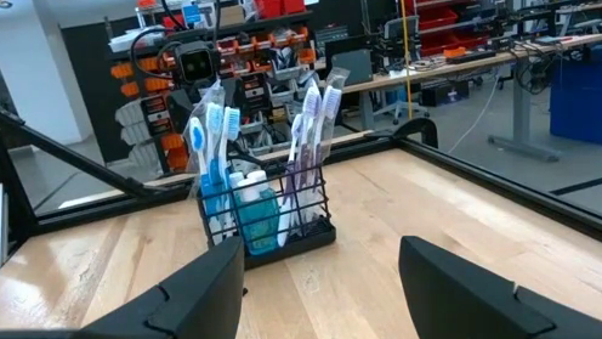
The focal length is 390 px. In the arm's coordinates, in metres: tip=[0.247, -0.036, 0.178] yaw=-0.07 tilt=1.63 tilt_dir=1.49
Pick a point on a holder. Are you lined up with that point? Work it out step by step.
Holder: pixel (310, 232)
Spot straight below the gripper: below the image
Error right in the image ≈ -0.009 m
Error up in the image ≈ 0.345 m
Image right, in the arm's axes = (cos(yaw), sin(yaw)) = (cos(-0.07), sin(-0.07)) = (0.998, -0.070)
Image up, in the arm's axes = (-sin(yaw), cos(yaw)) = (0.070, 0.998)
Move = error right × image right + error up × image up = -0.009 × (0.998, -0.070) + 0.345 × (0.070, 0.998) = (0.015, 0.345) m
Goal = tip + move = (0.247, -0.036) + (0.015, 0.345) = (0.262, 0.309) m
Distance to move = √(0.015² + 0.345²) = 0.345 m
Lined up (within 0.02 m)? 0.345 ≥ 0.02, so no
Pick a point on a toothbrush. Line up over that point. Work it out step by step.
Toothbrush: pixel (285, 218)
Spot straight below the gripper: below the image
Error right in the image ≈ -0.034 m
Error up in the image ≈ 0.333 m
Image right, in the arm's axes = (cos(yaw), sin(yaw)) = (cos(-0.07), sin(-0.07)) = (0.998, -0.070)
Image up, in the arm's axes = (-sin(yaw), cos(yaw)) = (0.070, 0.998)
Move = error right × image right + error up × image up = -0.034 × (0.998, -0.070) + 0.333 × (0.070, 0.998) = (-0.011, 0.335) m
Goal = tip + move = (0.247, -0.036) + (-0.011, 0.335) = (0.236, 0.299) m
Distance to move = √((-0.011)² + 0.335²) = 0.335 m
Lined up before moving (within 0.02 m)? 0.335 ≥ 0.02, so no
